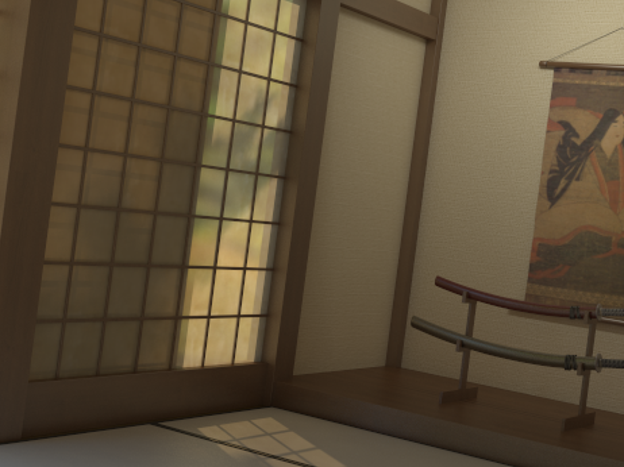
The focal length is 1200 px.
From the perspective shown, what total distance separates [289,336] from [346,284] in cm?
71

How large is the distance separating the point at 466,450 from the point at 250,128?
1941 mm

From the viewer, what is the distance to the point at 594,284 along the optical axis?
275 inches

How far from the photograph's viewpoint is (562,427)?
604cm

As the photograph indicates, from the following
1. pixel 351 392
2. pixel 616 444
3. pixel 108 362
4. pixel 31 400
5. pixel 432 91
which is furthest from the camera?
pixel 432 91

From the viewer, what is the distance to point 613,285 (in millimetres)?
6911

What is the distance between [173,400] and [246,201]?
1092mm

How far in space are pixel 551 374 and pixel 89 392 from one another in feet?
9.82

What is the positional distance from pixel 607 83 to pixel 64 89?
346 centimetres

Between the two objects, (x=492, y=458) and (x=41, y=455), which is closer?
(x=41, y=455)

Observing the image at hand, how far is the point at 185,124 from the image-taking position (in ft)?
18.8

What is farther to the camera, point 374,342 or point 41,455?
point 374,342

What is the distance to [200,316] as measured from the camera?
19.7 ft

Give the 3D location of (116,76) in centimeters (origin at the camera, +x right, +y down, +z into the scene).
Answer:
(-86, -70, 529)

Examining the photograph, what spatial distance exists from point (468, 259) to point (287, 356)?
1510mm

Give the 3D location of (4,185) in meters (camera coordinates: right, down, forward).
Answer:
(-1.21, -0.19, 4.72)

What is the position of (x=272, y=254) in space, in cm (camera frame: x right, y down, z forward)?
(-21, 11, 647)

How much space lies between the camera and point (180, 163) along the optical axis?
572 cm

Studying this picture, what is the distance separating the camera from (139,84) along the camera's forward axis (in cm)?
542

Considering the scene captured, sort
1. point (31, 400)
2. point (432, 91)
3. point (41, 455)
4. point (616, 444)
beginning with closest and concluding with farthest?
point (41, 455) → point (31, 400) → point (616, 444) → point (432, 91)

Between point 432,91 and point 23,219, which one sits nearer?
point 23,219

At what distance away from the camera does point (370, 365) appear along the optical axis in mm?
7486

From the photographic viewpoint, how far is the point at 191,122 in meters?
5.75
